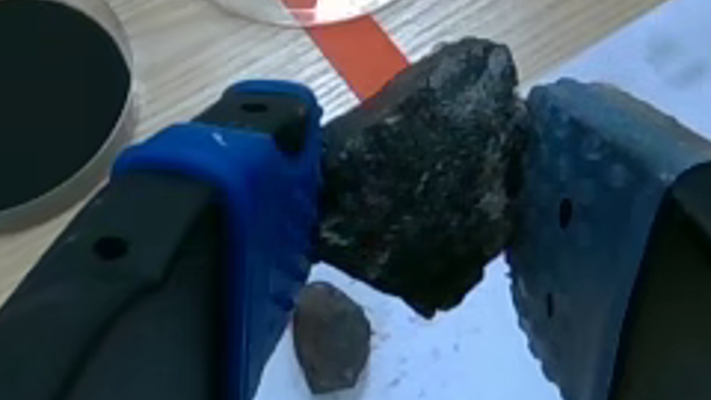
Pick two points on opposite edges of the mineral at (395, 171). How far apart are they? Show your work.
True size ≈ 2.4 cm
Edges: (324, 166), (519, 182)
Size in the image = √((519 - 324)² + (182 - 166)²) = 196 px
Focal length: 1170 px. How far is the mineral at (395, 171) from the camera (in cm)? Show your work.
Depth = focal length · true size / size in the image = 1170 · 2.4 / 196 = 14.3 cm
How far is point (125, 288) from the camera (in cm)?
9.6
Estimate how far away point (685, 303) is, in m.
0.109
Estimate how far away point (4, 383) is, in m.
0.085
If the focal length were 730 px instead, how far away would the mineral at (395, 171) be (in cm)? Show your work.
Depth = focal length · true size / size in the image = 730 · 2.4 / 196 = 8.9 cm
